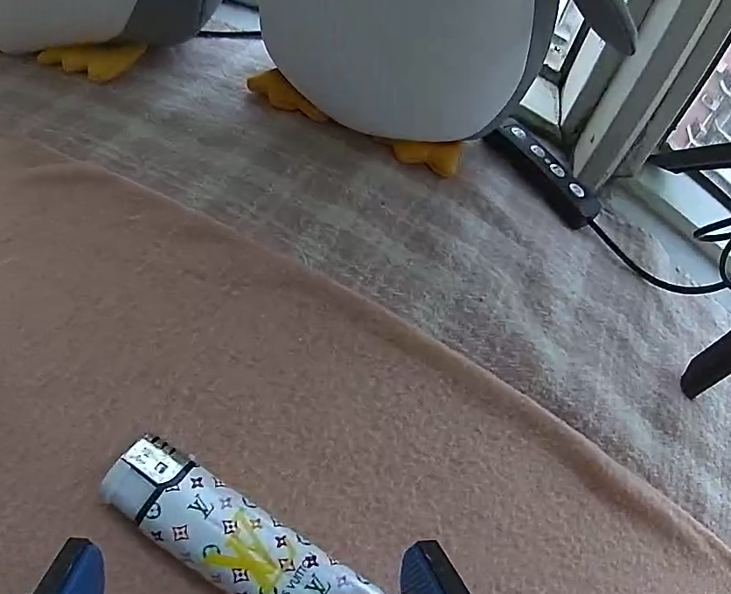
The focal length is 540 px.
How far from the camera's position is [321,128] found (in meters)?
0.24

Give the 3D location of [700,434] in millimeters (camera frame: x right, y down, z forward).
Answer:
(152, 50, 202)

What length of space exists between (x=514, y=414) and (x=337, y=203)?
0.10 metres

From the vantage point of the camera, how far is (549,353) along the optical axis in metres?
0.20

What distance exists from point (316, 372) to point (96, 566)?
0.09 metres

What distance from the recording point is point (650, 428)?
7.62 inches

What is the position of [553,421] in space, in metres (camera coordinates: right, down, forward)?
(0.066, 0.040, 0.176)

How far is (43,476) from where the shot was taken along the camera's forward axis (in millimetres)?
121

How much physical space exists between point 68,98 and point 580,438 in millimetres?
265

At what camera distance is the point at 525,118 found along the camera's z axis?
28.8 cm

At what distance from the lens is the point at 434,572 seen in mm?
96

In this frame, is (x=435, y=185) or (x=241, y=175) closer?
(x=241, y=175)

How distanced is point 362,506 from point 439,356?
2.25 inches

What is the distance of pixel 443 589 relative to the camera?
3.55 inches

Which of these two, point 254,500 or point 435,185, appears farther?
point 435,185

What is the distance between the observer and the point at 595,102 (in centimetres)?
26.0
